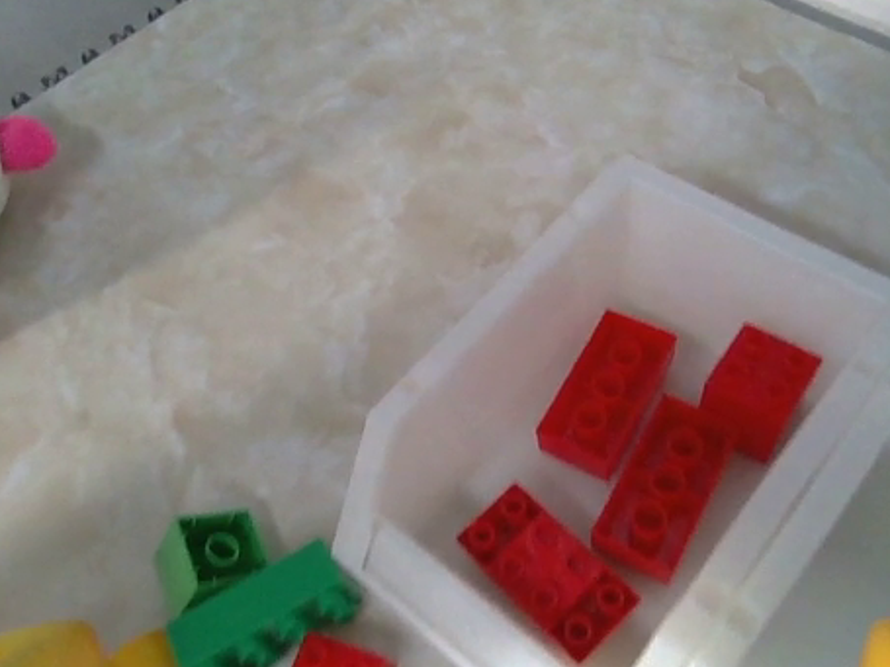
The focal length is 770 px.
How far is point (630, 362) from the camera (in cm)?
30.9
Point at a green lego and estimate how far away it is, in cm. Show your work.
Position in the image: (241, 630)
Opposite edges: (181, 666), (341, 572)
Size in pixels = √((341 − 181)² + (666 − 572)²) = 186 px
Real size ≈ 6.3 cm
Depth = focal length × real size ÷ size in pixels = 770 × 6.3 ÷ 186 = 26.1 cm
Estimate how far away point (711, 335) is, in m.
0.324
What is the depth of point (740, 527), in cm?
21.6
